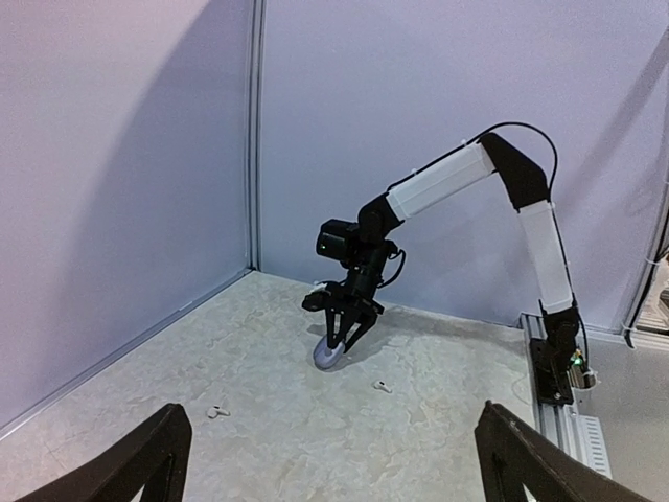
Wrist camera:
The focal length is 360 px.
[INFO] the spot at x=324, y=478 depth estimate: 381 millimetres
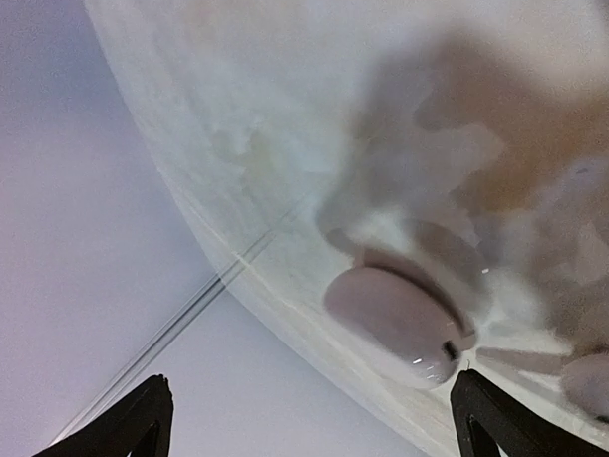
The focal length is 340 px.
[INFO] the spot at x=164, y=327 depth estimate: 670 millimetres
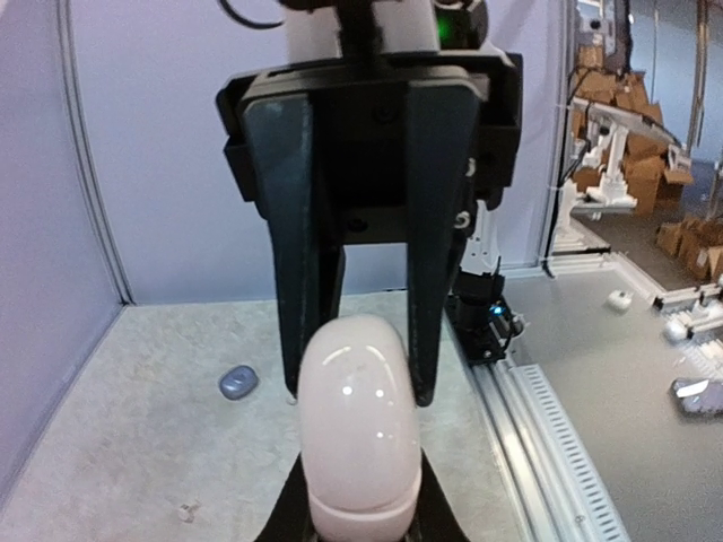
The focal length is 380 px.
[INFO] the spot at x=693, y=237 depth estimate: 2203 millimetres
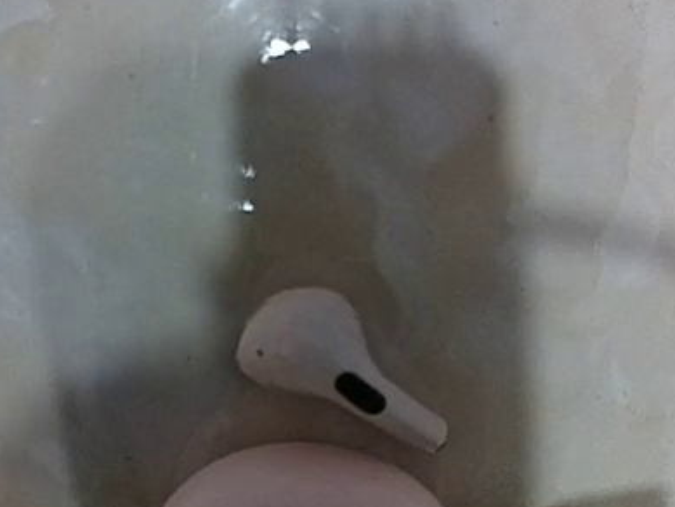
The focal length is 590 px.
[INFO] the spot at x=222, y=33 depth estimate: 74 millimetres
